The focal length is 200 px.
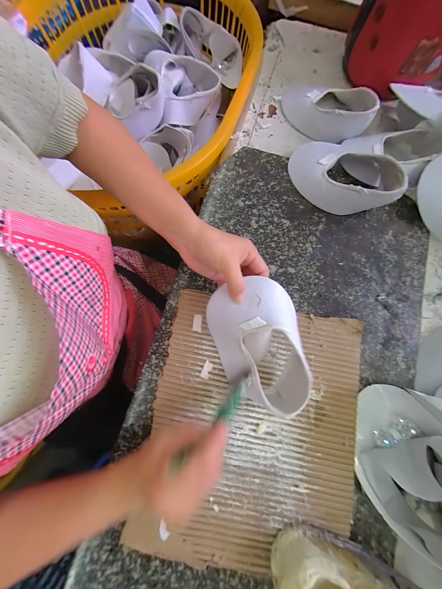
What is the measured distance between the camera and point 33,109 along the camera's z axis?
17.4 centimetres

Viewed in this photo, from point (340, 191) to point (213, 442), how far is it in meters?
0.382

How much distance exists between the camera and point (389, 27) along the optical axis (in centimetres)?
35.5

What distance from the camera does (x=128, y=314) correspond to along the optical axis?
36.7 cm

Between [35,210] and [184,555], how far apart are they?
0.404m

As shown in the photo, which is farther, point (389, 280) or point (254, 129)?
point (254, 129)

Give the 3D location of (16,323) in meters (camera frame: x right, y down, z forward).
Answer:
(-0.157, 0.023, 0.156)

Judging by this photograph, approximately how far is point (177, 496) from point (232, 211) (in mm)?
358

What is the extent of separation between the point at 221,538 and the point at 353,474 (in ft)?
0.605

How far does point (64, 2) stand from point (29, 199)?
2.202 feet

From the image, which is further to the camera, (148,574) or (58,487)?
(148,574)

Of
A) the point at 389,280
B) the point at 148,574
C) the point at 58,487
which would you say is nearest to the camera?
the point at 58,487

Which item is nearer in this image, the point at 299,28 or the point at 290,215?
the point at 290,215

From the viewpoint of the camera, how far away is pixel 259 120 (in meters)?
0.408

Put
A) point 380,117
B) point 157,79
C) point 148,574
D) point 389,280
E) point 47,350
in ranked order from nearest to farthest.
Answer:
point 47,350
point 148,574
point 389,280
point 157,79
point 380,117

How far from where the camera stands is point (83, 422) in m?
0.435

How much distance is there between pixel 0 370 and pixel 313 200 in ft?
1.431

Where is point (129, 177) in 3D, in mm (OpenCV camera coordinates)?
(-102, -131, 228)

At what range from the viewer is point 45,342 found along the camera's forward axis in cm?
17.6

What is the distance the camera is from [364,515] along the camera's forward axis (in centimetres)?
26.4

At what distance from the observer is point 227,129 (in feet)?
1.165

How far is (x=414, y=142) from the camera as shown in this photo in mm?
387

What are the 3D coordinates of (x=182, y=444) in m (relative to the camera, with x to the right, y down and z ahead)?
(-0.035, 0.138, 0.188)
